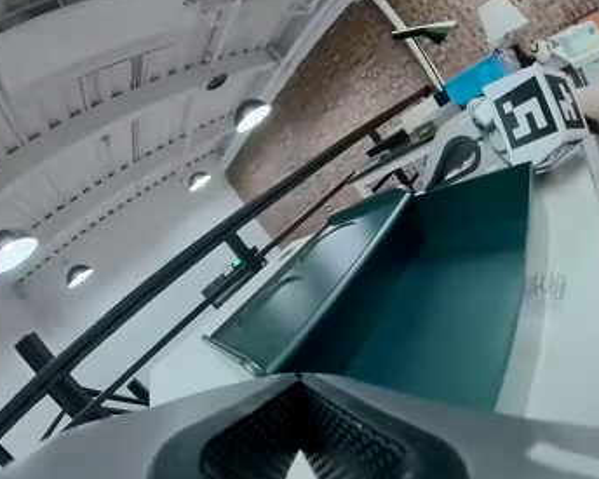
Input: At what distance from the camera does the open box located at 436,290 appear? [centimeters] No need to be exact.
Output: 23 cm
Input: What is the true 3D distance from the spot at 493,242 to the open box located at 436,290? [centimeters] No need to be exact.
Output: 7 cm
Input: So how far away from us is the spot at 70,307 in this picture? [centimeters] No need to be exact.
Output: 313 cm
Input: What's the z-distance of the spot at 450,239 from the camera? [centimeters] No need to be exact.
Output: 27 cm
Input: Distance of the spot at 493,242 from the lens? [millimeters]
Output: 222 mm
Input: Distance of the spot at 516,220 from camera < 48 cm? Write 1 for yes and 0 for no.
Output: 1
